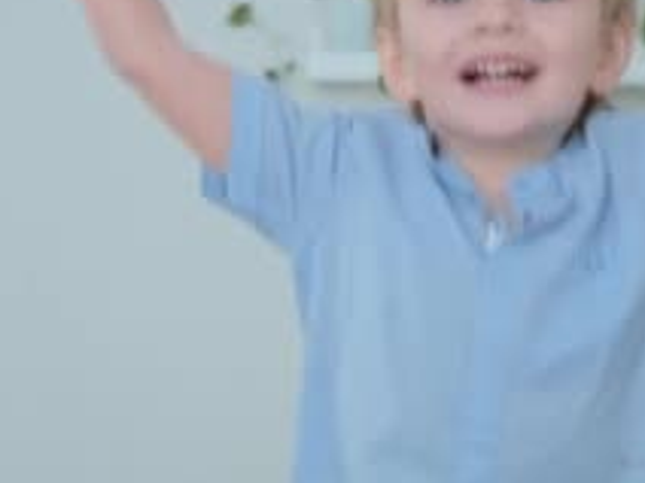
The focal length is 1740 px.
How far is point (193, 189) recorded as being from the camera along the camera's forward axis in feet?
8.01

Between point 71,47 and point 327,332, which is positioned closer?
point 327,332

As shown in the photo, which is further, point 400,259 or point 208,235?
point 208,235

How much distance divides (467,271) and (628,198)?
125mm

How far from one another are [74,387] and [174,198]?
0.30 m

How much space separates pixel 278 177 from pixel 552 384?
237 mm

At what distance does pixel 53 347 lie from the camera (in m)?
2.47

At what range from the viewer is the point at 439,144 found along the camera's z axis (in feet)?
4.03

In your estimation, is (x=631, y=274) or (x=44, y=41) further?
(x=44, y=41)

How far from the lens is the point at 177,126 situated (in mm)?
1200

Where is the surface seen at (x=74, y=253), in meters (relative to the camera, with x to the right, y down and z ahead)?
(-0.35, 0.02, 2.46)

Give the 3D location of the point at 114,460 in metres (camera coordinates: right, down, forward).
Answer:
(-0.29, 0.31, 2.47)

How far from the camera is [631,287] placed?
3.71ft

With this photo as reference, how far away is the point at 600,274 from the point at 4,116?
1.47 metres

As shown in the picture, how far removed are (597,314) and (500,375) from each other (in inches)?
3.0

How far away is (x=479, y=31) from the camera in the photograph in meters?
1.16

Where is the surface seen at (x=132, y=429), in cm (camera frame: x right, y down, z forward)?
(-27, 26, 247)

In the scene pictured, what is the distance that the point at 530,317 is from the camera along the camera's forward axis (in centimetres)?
112

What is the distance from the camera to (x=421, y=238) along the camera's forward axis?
1.15 m

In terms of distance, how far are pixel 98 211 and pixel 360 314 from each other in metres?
1.35

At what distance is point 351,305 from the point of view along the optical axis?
1160 mm
